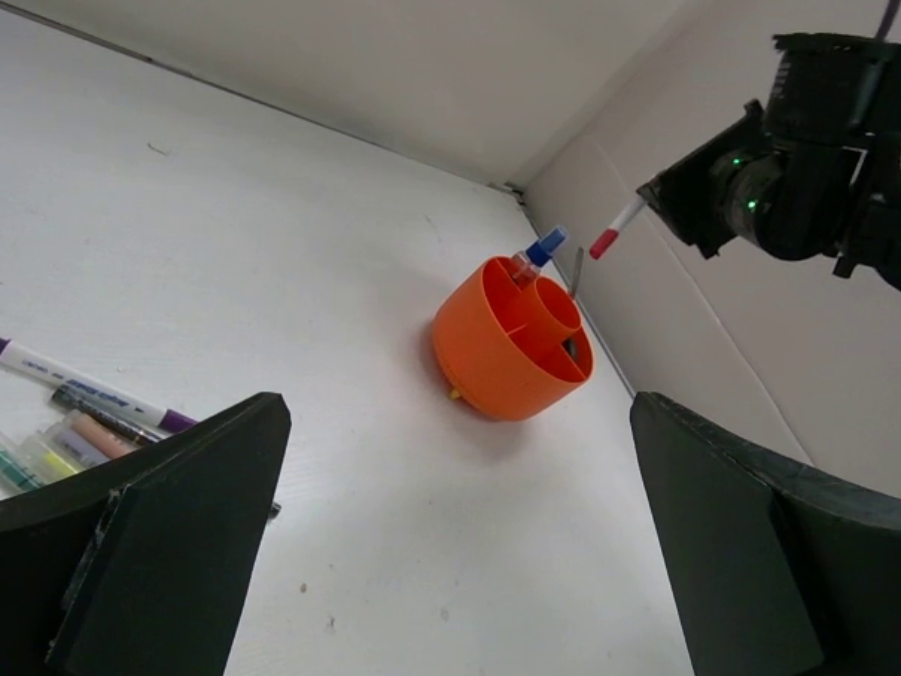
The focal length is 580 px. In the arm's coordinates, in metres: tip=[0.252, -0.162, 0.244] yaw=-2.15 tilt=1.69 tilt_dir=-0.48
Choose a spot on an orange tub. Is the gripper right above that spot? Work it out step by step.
Orange tub: pixel (501, 332)
Going straight down, the gripper lands at: (143, 663)
Error right in the image ≈ 0.159 m
Error up in the image ≈ 0.279 m
Image right, in the arm's axes = (cos(yaw), sin(yaw)) = (cos(-2.15), sin(-2.15)) = (-0.547, -0.837)
Image up, in the arm's axes = (-sin(yaw), cos(yaw)) = (0.837, -0.547)
Move = error right × image right + error up × image up = 0.159 × (-0.547, -0.837) + 0.279 × (0.837, -0.547) = (0.147, -0.286) m
Goal = tip + move = (0.252, -0.162) + (0.147, -0.286) = (0.399, -0.448) m
Length of the move = √(0.147² + (-0.286)²) = 0.322 m
Lined up (within 0.02 m)? 0.322 ≥ 0.02, so no
